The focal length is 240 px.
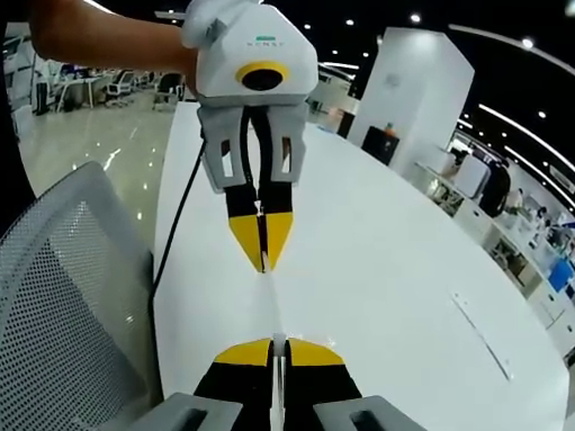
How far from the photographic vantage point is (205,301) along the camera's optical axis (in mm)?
274

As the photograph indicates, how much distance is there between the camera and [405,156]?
94.09 inches

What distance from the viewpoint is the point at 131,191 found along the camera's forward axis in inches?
73.03

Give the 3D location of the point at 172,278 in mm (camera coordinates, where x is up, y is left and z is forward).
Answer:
(-83, 151, 282)

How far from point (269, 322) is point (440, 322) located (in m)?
0.343

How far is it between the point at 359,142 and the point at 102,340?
3.183 meters

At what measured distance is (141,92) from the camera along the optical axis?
14.417ft

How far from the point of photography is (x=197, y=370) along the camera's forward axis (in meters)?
0.195

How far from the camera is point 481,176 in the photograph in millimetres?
1698

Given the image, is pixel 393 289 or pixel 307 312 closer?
pixel 307 312

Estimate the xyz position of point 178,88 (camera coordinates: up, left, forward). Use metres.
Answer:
(2.608, 2.175, 3.980)

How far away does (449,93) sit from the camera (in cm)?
203.9

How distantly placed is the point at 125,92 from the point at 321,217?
585.4 cm

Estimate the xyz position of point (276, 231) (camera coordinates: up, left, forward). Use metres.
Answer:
(-0.013, 0.009, 0.192)

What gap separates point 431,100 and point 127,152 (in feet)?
11.857

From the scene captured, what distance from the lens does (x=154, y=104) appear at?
13.839 feet

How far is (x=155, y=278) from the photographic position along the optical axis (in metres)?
0.274

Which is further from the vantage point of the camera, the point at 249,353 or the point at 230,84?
the point at 230,84

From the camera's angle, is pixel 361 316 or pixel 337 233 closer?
pixel 361 316

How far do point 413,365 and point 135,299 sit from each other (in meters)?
0.398

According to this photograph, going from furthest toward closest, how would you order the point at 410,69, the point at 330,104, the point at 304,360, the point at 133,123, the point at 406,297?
1. the point at 330,104
2. the point at 133,123
3. the point at 410,69
4. the point at 406,297
5. the point at 304,360

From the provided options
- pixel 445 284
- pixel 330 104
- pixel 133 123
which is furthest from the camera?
pixel 330 104

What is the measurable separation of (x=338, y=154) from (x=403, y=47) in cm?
223.5
